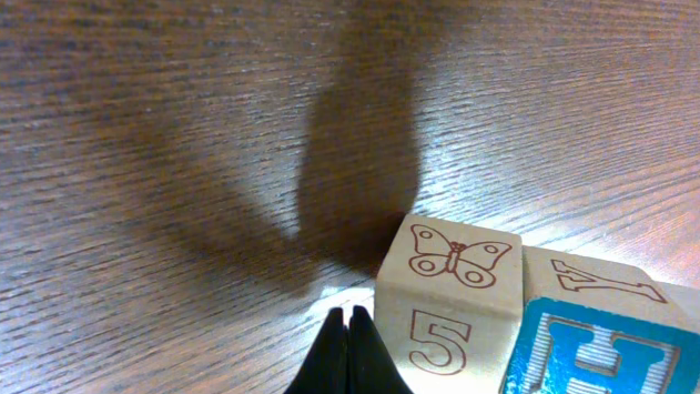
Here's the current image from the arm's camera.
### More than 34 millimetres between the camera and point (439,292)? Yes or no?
yes

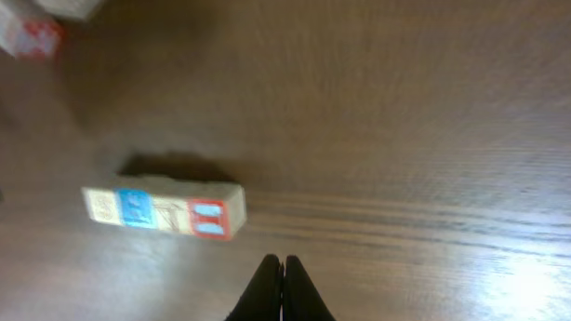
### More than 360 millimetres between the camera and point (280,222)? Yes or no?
no

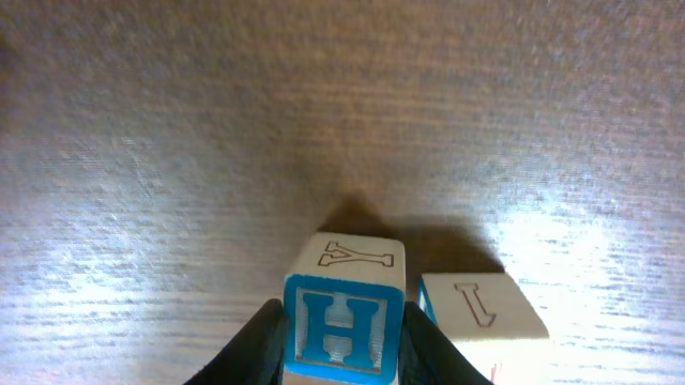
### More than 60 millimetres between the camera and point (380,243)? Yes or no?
yes

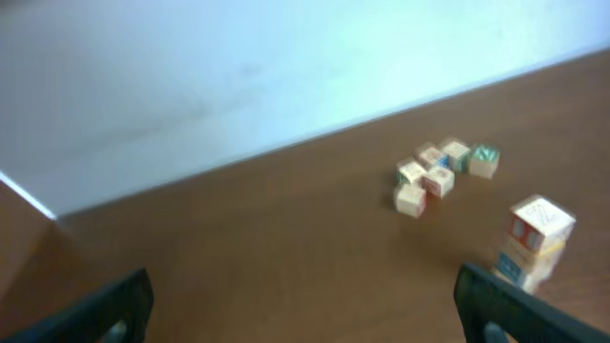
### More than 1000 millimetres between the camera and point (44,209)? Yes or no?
no

